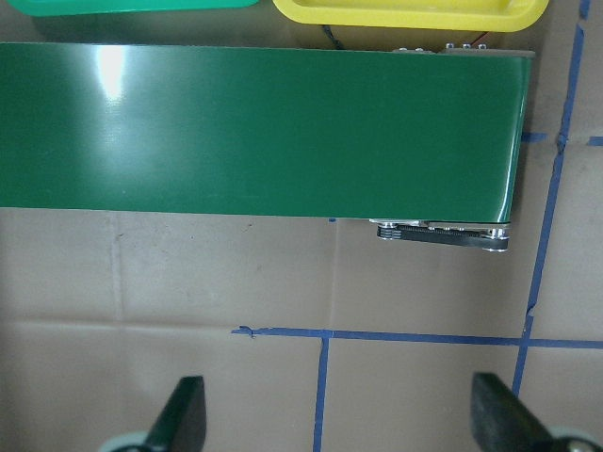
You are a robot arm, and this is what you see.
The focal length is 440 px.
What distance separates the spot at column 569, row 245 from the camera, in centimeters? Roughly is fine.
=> 49 cm
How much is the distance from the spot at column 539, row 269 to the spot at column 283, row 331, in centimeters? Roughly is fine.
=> 31 cm
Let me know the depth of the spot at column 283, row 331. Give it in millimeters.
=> 521 mm
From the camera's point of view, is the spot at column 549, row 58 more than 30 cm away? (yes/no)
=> Yes
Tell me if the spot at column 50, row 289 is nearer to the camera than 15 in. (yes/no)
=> No
